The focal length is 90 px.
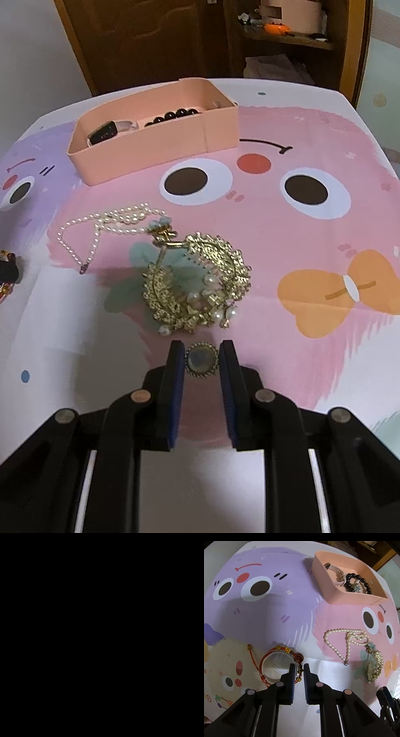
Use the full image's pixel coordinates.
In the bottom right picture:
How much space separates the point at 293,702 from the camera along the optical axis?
0.127 m

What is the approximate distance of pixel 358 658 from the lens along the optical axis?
15.6 centimetres

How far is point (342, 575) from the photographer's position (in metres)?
0.163

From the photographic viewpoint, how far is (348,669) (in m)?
0.149

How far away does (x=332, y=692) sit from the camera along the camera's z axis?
0.201ft

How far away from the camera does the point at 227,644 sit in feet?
0.407

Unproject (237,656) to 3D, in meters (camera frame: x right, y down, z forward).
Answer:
(-0.105, 0.028, 0.125)

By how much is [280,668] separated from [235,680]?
8.8cm

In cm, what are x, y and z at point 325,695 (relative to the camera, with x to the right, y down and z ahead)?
(1.8, 4.2, 5.9)

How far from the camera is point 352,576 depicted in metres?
0.171

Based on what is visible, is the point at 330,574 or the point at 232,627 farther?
the point at 330,574

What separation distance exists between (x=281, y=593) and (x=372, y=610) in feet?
0.733

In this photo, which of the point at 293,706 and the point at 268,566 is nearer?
the point at 293,706

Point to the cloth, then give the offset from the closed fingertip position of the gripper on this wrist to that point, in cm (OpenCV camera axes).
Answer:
[271, 613], offset (-4.4, -8.3, 1.5)

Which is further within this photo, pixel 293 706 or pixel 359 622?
pixel 359 622

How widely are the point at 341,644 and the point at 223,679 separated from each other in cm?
22.8

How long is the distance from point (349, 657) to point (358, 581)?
0.657ft

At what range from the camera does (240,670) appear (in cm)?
12.2

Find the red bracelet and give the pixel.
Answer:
(281, 661)
